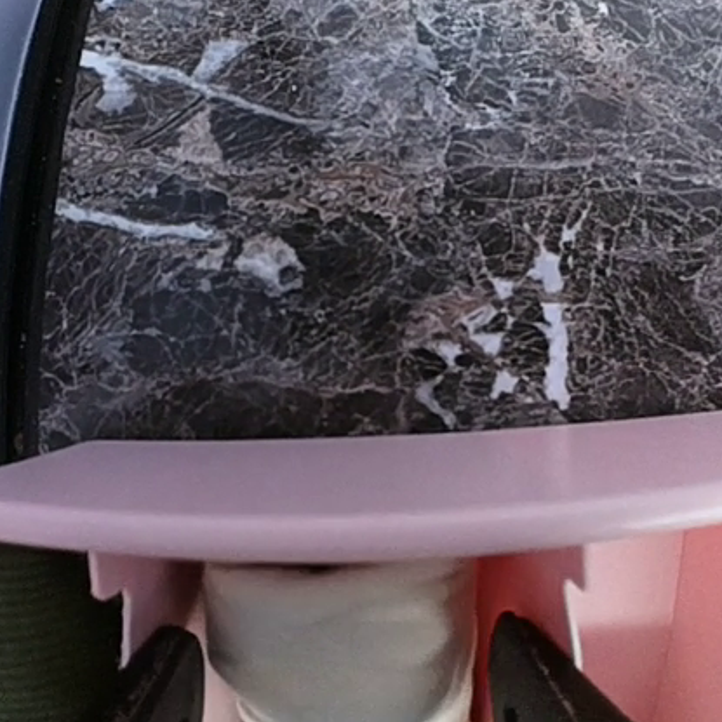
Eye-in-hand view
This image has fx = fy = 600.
**Question:** alignment move for the underwear @ <340, 649>?
**Answer:** left 0.1 cm / up 1.3 cm

**Question:** Range to the dark green roll @ <2, 649>?
**Answer:** 7.9 cm

**Question:** how far left-right is the dark green roll @ <2, 649> relative to the hand
**Answer:** left 5.7 cm

**Question:** From the camera, how far is the underwear @ <340, 649>?
**Answer:** 8.0 cm

